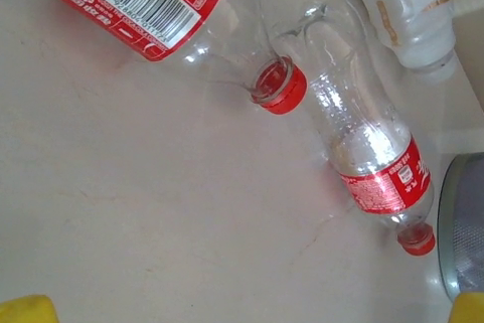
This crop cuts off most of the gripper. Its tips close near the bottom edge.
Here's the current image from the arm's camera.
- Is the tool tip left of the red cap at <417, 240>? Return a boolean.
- True
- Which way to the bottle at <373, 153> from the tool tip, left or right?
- Right
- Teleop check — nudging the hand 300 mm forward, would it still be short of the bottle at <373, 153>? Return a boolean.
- False
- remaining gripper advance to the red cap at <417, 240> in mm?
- Approximately 221 mm
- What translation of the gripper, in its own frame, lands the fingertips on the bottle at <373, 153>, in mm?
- 87 mm right, 39 mm down and 186 mm forward
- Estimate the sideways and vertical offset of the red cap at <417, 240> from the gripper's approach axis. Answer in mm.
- 149 mm right and 140 mm down
